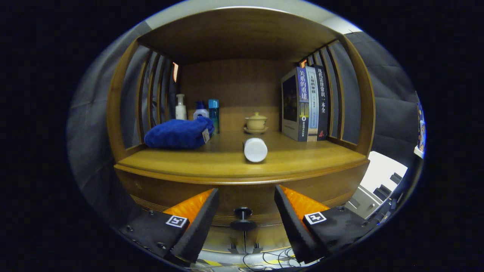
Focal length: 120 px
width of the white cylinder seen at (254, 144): 0.04 metres
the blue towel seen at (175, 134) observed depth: 0.26 metres
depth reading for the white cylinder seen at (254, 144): 0.20 metres
